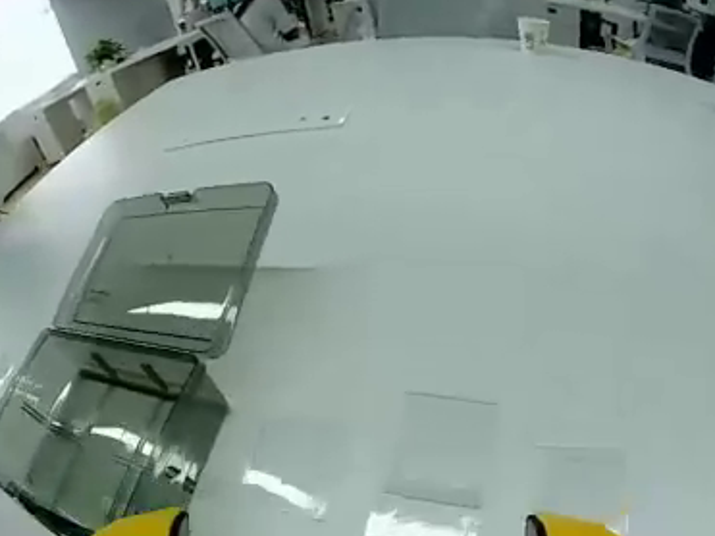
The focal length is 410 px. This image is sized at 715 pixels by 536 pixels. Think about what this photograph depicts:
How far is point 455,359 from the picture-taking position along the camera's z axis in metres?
0.223

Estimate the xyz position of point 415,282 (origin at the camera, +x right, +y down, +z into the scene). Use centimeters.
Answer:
(3.9, 0.9, 27.3)

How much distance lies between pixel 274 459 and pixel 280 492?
0.019m

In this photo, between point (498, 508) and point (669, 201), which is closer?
point (498, 508)

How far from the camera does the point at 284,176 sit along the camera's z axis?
42.2cm

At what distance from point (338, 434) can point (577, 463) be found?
0.126m

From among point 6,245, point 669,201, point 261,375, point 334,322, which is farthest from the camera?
point 6,245

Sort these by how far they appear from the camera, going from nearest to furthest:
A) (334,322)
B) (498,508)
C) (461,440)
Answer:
(498,508) → (461,440) → (334,322)

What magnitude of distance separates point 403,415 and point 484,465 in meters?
0.051

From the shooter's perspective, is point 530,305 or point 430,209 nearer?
point 530,305

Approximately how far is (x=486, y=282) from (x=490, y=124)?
0.914 feet

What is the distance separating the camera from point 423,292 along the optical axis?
266 mm

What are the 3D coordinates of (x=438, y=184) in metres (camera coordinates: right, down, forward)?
(0.074, -0.078, 0.363)

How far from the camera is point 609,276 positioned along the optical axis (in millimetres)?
252

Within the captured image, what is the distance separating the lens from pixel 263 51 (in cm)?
189.6

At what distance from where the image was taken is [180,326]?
0.732ft

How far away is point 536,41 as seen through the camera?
72.4cm

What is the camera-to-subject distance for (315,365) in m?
0.234

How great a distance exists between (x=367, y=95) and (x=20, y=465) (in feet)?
2.034

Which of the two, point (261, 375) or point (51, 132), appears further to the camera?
point (51, 132)

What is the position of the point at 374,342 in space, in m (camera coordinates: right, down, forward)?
(0.011, 0.044, 0.241)

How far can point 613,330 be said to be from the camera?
218 millimetres

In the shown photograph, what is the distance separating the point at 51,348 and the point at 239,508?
0.191 m
